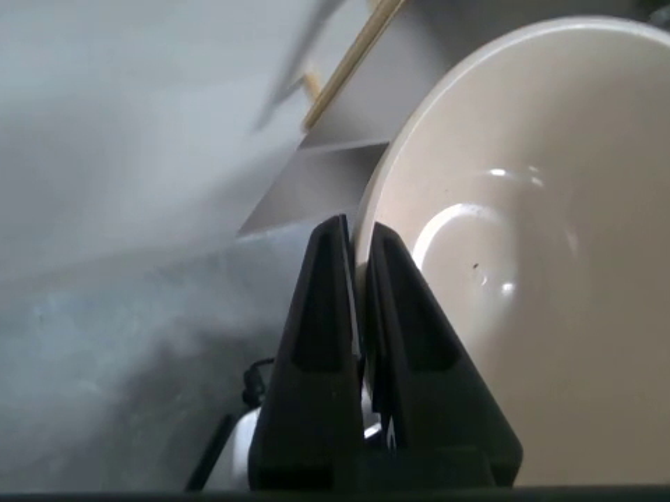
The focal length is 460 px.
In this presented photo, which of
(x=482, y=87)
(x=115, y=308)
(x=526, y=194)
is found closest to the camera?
(x=482, y=87)

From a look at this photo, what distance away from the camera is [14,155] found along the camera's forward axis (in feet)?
0.945

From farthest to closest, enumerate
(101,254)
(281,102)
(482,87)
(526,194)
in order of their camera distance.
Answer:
(101,254), (281,102), (526,194), (482,87)

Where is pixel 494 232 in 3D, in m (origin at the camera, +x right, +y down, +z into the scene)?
(0.062, -0.007, 0.179)

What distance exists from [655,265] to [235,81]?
260 millimetres

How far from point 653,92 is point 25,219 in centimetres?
44.2

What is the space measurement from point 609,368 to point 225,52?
0.252 metres

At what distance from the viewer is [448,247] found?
0.174 metres

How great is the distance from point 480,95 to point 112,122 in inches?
9.86

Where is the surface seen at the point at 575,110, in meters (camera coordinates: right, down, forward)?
(0.079, -0.046, 0.152)

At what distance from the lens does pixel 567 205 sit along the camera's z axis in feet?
0.574

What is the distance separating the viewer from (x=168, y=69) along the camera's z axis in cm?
26.4

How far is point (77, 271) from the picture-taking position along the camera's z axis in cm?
58.7

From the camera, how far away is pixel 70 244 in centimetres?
48.5

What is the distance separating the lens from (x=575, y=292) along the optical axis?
17.8cm

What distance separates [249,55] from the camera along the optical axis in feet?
0.923

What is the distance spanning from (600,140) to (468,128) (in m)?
0.048

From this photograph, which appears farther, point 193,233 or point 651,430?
point 193,233

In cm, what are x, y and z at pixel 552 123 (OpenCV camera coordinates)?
(7.4, -4.4, 15.7)

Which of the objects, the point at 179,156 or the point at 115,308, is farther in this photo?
the point at 115,308

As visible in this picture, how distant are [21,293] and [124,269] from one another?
13.4 cm

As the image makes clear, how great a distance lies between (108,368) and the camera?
0.739 meters

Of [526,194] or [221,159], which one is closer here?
[526,194]
